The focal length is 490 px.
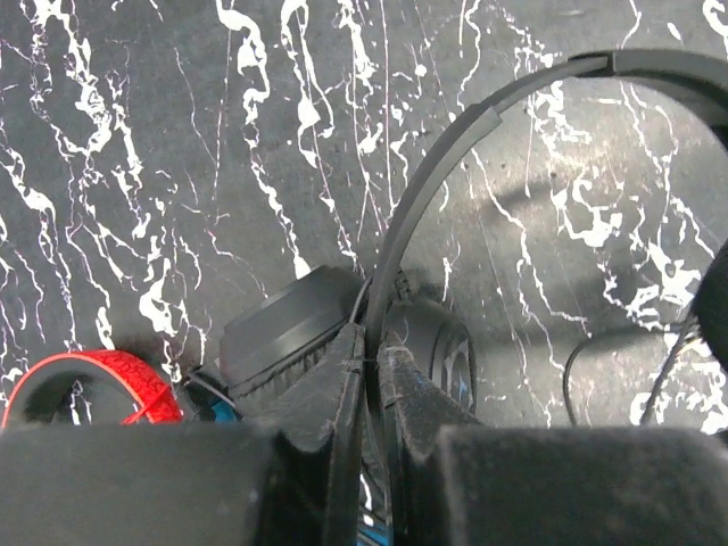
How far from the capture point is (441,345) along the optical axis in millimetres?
243

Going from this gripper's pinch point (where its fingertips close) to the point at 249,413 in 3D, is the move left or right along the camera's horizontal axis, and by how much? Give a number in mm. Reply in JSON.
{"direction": "left", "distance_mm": 62}

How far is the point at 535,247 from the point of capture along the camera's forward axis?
0.297 meters

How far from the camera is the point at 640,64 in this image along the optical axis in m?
0.122

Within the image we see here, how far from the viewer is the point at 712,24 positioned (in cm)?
26.1

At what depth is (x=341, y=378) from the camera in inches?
3.93

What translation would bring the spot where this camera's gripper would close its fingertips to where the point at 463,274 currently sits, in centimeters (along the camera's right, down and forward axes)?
(6.1, -1.8, 16.2)

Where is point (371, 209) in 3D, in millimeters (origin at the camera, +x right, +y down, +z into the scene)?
(5, -41, 326)

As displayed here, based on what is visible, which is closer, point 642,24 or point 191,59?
point 642,24

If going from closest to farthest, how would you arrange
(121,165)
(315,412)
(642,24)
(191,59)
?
1. (315,412)
2. (642,24)
3. (191,59)
4. (121,165)

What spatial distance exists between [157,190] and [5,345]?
0.681 feet

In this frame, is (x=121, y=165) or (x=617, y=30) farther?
(x=121, y=165)

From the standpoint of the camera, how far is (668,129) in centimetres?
27.1

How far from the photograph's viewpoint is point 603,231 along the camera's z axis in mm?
285

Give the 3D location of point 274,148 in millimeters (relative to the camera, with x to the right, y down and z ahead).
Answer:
(-61, -86, 342)

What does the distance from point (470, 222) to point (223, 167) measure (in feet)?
0.587

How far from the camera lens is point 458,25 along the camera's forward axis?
11.83 inches

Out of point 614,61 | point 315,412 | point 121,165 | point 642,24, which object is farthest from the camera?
point 121,165

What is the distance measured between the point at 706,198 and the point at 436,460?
30.3 cm

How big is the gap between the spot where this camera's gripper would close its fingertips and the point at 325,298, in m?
0.106

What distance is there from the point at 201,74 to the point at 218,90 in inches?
0.72

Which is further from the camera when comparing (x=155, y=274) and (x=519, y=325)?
(x=155, y=274)

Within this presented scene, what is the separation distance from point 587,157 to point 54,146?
397mm

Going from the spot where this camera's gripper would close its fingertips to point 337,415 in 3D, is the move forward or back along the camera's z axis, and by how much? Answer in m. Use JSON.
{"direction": "back", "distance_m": 0.068}

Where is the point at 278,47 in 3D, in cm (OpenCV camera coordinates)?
(-5.8, -15.3, 33.6)

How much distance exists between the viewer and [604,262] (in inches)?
11.27

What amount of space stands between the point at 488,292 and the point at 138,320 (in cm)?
26.8
